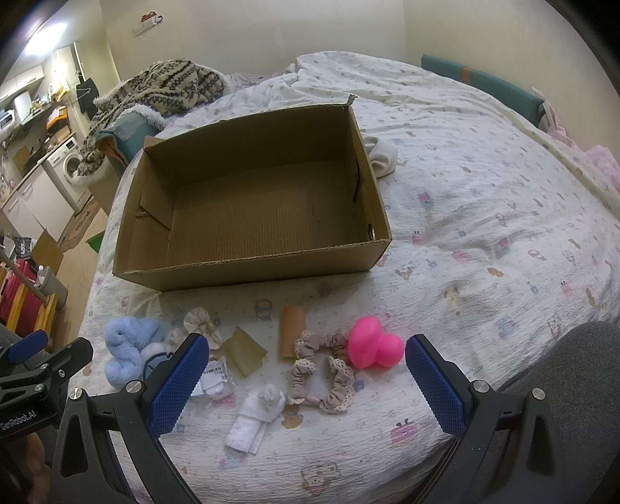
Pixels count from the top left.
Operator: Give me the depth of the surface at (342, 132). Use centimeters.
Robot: 27.1 cm.
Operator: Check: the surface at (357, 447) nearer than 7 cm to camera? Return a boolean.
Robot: False
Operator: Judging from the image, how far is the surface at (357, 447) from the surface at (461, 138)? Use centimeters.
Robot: 65.9 cm.
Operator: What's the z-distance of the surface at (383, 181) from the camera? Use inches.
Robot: 14.1 in.
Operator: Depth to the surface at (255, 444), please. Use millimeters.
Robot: 149 mm.
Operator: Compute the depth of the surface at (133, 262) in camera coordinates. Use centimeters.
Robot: 22.8 cm.
